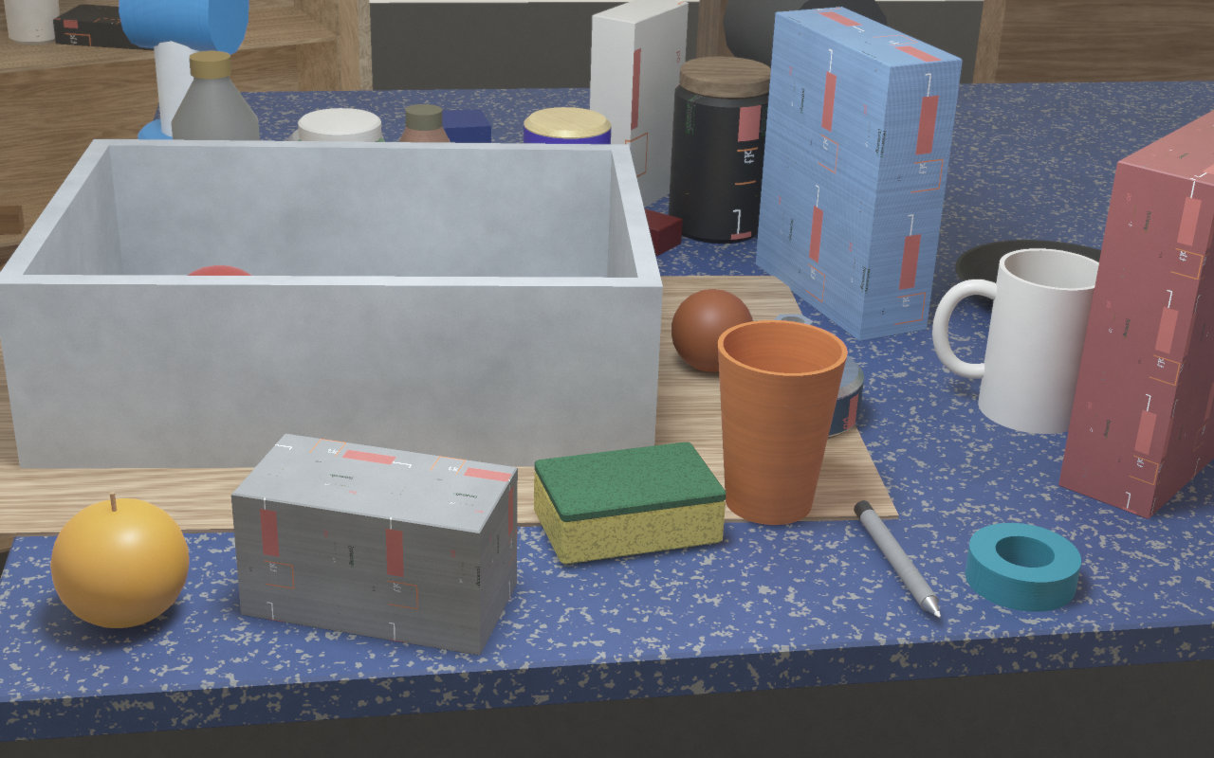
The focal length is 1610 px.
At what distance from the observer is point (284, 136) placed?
154.1 cm

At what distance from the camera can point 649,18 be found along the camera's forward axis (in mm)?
1317

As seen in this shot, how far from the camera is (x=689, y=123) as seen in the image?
1289 mm

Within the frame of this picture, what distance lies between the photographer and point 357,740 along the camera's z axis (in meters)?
1.986

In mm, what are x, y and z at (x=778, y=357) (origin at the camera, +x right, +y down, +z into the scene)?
(101, -13, 944)

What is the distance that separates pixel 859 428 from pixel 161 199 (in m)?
0.519

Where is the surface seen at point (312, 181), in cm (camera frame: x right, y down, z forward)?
(-21.0, -14.1, 114.8)

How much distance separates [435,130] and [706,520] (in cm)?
52.4

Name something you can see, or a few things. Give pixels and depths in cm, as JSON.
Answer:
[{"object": "jar", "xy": [719, 148], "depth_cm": 128.6}, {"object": "sponge", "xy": [628, 502], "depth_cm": 88.1}]

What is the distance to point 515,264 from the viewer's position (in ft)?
3.894

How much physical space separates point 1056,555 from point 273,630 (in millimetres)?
422

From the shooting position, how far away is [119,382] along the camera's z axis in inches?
36.93

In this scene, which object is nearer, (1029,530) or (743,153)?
(1029,530)

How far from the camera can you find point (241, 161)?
1.138 metres

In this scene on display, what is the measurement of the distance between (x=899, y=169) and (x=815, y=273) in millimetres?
123

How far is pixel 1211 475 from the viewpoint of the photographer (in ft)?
3.295

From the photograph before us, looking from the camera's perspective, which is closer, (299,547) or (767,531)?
(299,547)

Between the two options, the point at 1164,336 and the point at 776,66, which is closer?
the point at 1164,336
